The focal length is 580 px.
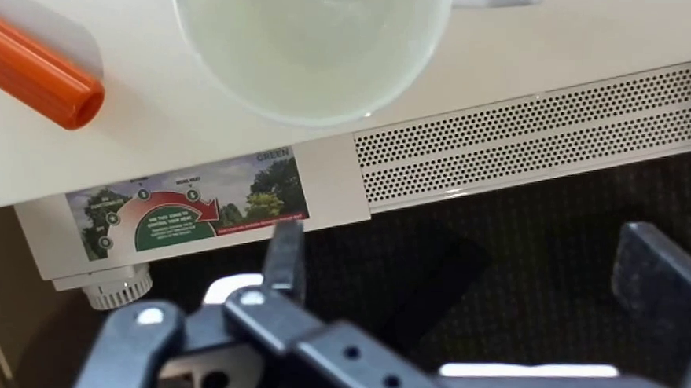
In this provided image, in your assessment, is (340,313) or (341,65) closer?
(341,65)

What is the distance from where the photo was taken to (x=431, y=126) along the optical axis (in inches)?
18.57

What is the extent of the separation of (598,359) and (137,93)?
126.2 cm

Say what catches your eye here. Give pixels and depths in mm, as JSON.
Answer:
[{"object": "white cup", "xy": [316, 8], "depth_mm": 276}, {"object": "white radiator", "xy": [607, 126], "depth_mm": 470}, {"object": "red-orange screwdriver", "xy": [13, 63], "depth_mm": 273}]

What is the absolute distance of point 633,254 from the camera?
0.492 feet

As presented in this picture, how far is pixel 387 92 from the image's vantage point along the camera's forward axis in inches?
8.37

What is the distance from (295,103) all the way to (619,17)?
7.17 inches

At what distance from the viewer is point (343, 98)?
231 millimetres

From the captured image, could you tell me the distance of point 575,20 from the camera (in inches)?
11.47

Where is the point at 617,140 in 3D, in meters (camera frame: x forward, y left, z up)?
(0.472, -0.225, 0.044)

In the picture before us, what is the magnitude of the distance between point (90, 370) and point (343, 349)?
4.1 centimetres

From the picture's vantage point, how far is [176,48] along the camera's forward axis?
0.30m

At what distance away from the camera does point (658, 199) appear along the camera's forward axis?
1185 millimetres

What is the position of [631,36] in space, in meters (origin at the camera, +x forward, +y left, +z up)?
(0.294, -0.149, 0.082)

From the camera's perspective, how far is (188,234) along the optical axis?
0.51m

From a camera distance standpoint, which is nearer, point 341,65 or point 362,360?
point 362,360

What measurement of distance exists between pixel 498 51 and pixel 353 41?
7.7 cm

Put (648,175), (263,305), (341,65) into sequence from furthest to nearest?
(648,175)
(341,65)
(263,305)
